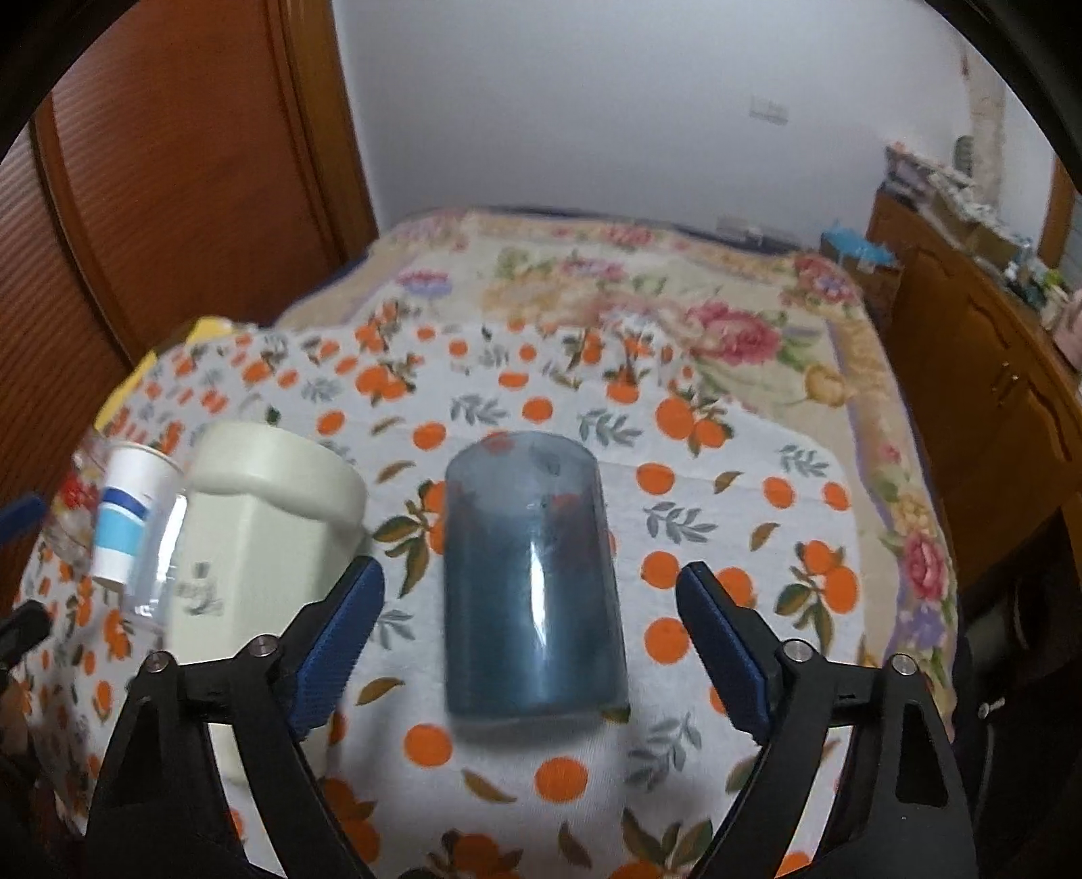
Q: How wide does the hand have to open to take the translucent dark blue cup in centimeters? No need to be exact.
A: Maybe 6 centimetres.
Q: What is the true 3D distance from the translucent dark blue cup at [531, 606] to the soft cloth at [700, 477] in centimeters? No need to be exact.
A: Around 14 centimetres.
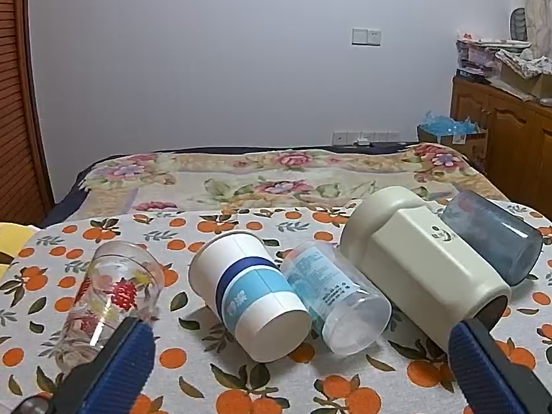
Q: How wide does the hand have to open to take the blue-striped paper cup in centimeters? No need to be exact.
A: Maybe 5 centimetres.
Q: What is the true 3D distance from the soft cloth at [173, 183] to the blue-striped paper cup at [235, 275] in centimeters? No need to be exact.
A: Around 99 centimetres.
